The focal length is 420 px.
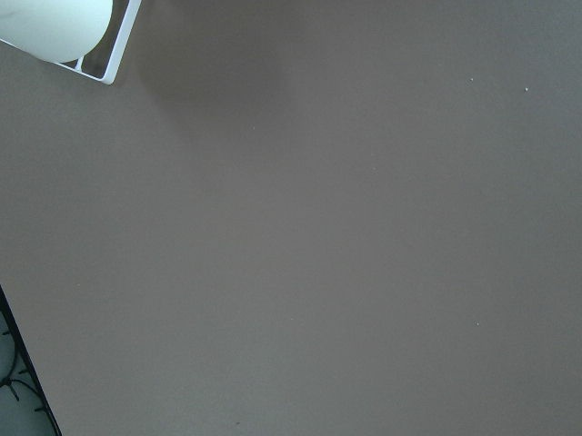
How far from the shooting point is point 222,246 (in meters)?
0.357

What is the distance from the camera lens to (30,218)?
37.1cm

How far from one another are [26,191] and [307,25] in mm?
278

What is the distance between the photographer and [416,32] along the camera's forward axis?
32.8 centimetres

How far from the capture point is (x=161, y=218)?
0.360 metres

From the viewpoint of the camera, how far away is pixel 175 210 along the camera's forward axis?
358 millimetres

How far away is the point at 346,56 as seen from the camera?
0.334m

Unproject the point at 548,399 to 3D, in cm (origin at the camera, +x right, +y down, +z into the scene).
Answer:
(21.0, 14.6, 34.3)

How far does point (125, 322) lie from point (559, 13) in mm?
430

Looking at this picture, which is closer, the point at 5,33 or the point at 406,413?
the point at 5,33

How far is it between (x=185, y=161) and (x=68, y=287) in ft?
0.507

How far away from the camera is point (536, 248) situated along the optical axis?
334 millimetres

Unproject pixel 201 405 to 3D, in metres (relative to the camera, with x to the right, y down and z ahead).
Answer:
(-0.079, 0.163, 0.372)

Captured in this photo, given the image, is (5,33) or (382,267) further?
(382,267)

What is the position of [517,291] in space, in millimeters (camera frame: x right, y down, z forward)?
(181, 57, 338)

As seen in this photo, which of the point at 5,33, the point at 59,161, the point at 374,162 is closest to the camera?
the point at 5,33

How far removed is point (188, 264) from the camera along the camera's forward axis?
0.361m

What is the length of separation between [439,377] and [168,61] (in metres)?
0.344

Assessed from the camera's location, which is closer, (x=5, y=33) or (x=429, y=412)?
(x=5, y=33)

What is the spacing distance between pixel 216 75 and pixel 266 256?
15.4 centimetres

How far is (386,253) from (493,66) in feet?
0.547

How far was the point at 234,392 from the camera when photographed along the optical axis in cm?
36.8

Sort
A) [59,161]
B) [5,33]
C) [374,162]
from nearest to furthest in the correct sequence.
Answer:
[5,33] < [374,162] < [59,161]
